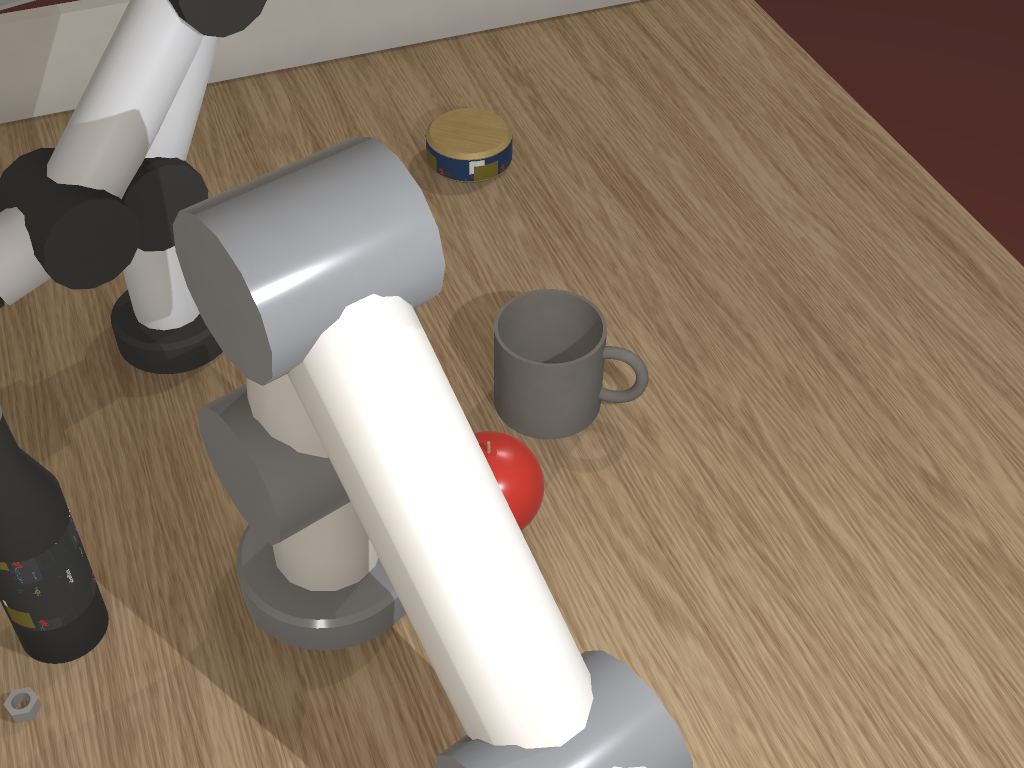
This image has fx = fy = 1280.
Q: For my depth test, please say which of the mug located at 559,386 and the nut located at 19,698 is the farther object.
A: Checking the mug located at 559,386 against the nut located at 19,698, the farther from the camera turns out to be the mug.
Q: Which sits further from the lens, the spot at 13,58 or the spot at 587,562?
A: Of the spot at 587,562 and the spot at 13,58, the camera is farther from the spot at 13,58.
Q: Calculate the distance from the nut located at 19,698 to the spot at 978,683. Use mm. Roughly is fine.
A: The distance separating the nut located at 19,698 and the spot at 978,683 is roughly 642 millimetres.
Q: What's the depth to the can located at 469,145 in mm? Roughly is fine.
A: The can located at 469,145 sits 1236 millimetres from the camera.
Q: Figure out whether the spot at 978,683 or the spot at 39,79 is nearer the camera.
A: Measured from the camera, the closer of the spot at 39,79 and the spot at 978,683 is the spot at 978,683.
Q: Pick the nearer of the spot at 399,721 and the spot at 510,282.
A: Of the spot at 399,721 and the spot at 510,282, nearest the camera position is the spot at 399,721.
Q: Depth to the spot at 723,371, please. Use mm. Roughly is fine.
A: The estimated depth of the spot at 723,371 from the camera is 1074 millimetres.
